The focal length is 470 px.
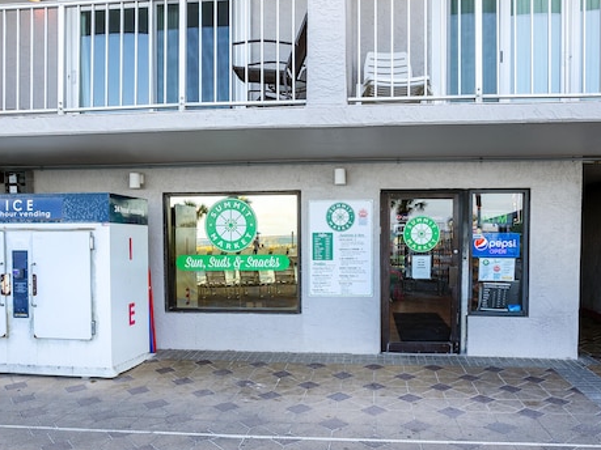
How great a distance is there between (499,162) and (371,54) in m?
2.29

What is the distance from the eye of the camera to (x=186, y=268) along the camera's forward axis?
7.16 meters

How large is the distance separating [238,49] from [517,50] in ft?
12.7

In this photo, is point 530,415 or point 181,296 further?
point 181,296

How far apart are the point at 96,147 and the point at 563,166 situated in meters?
5.96

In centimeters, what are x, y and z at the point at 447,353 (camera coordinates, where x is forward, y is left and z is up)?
(647, -205, -179)

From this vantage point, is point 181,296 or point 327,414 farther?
point 181,296

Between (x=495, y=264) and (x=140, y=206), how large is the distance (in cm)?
500

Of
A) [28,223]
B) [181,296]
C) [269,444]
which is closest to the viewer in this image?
[269,444]

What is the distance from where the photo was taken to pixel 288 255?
22.4ft

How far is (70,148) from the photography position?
592 centimetres

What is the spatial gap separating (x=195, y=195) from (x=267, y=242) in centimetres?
128

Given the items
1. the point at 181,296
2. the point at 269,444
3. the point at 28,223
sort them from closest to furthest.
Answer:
the point at 269,444 < the point at 28,223 < the point at 181,296

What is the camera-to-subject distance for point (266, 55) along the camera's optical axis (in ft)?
21.9

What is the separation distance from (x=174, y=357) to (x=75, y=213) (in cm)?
232

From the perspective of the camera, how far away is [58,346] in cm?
604

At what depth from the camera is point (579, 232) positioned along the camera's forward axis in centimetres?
606

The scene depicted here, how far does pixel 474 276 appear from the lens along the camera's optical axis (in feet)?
20.9

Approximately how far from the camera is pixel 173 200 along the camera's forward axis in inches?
281

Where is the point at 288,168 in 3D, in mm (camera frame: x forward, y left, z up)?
(6678, 155, 811)

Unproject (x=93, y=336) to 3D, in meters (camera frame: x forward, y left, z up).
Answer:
(5.94, 2.45, -1.33)

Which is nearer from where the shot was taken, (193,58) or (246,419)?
(246,419)

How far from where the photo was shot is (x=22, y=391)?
5619 millimetres
